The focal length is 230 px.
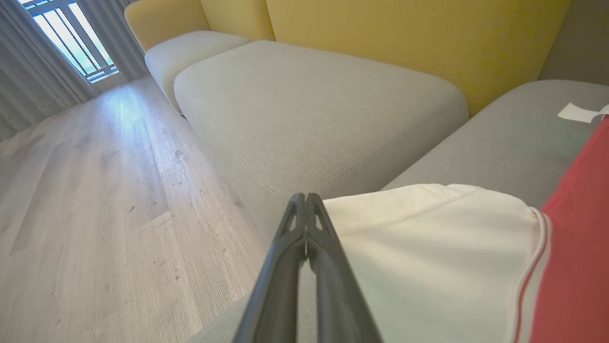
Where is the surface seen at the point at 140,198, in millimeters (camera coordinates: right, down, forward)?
(-751, 78, 1046)

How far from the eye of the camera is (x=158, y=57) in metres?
1.491

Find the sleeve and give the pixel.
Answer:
(427, 247)

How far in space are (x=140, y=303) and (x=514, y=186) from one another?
0.934 m

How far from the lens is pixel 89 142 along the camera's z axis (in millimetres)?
1624

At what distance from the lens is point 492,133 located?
0.379 meters

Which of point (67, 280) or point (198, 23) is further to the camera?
point (198, 23)

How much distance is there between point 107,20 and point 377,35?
9.938 feet

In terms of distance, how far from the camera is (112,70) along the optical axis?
2.595 meters

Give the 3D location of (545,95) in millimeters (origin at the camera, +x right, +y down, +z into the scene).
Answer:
(472, -167, 428)

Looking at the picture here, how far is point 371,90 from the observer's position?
564 mm

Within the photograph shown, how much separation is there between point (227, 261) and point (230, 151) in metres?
0.370

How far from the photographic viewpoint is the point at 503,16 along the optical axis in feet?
1.508

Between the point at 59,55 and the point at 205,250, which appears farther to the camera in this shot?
the point at 59,55

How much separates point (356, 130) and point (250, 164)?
0.230 m

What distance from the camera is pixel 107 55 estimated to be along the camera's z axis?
2.494 meters

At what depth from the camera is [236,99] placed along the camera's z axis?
2.258 feet

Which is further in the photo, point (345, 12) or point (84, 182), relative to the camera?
point (84, 182)
